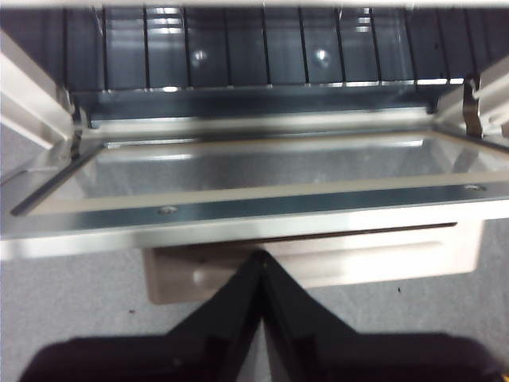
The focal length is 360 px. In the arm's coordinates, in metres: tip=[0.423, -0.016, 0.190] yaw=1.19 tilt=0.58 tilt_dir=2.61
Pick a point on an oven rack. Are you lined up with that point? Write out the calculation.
Oven rack: at (262, 47)
Spot straight below the gripper: (244, 275)
Gap right in the picture ≈ 0.011 m
Gap up in the picture ≈ 0.163 m
Picture right, in the arm's axes = (cos(yaw), sin(yaw)) = (cos(1.19), sin(1.19)) = (0.372, 0.928)
Picture up, in the arm's axes = (-sin(yaw), cos(yaw)) = (-0.928, 0.372)
Move = gap right * picture right + gap up * picture up = 0.011 * (0.372, 0.928) + 0.163 * (-0.928, 0.372) = (-0.147, 0.071) m
Goal = tip + move = (0.423, -0.016) + (-0.147, 0.071) = (0.276, 0.055) m
Length of the move = sqrt((-0.147)^2 + 0.071^2) = 0.163 m
Lined up (within 0.02 m)? 0.163 >= 0.02, so no
